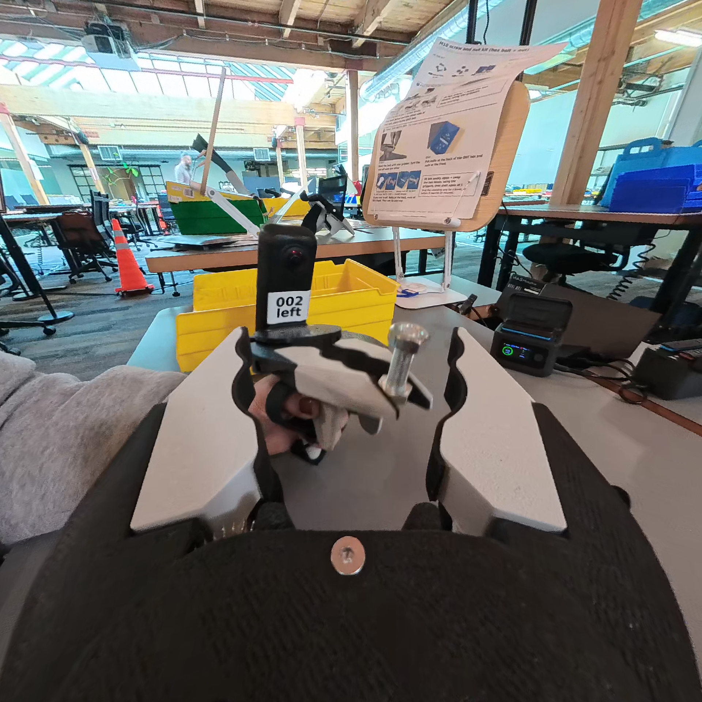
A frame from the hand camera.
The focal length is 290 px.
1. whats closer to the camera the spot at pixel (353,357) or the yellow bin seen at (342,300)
the spot at pixel (353,357)
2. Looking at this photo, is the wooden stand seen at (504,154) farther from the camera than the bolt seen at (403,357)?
yes
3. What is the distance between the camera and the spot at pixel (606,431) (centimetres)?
approximately 29.5cm
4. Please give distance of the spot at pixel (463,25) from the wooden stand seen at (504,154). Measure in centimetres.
approximately 491.3cm
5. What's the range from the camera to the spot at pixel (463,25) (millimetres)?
approximately 3598mm
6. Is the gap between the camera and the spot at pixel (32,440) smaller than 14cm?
no
